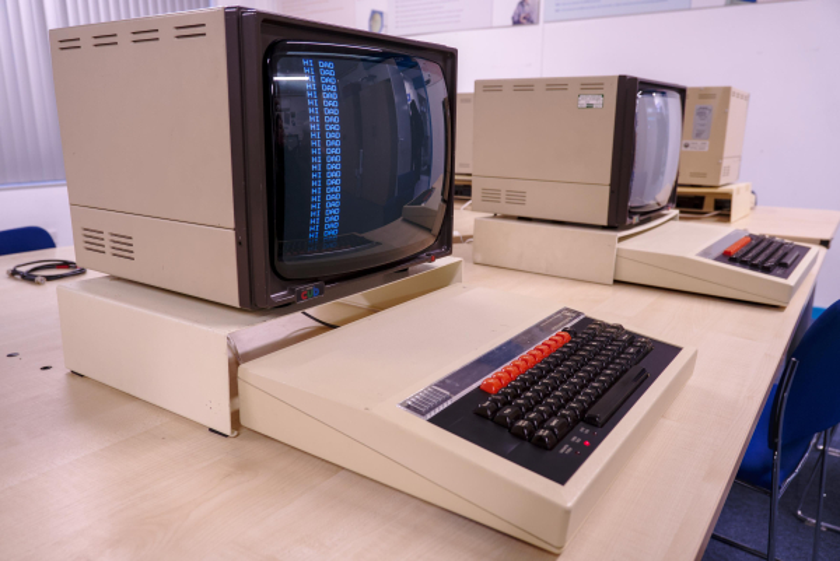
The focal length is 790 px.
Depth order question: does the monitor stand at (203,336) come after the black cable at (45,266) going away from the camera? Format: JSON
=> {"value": false}
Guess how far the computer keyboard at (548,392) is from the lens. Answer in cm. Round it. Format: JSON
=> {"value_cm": 72}
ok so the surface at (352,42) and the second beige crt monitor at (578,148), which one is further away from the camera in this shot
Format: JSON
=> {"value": "second beige crt monitor at (578,148)"}
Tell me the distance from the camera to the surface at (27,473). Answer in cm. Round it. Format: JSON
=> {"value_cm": 70}
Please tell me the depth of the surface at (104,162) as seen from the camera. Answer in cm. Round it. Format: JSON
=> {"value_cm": 85}
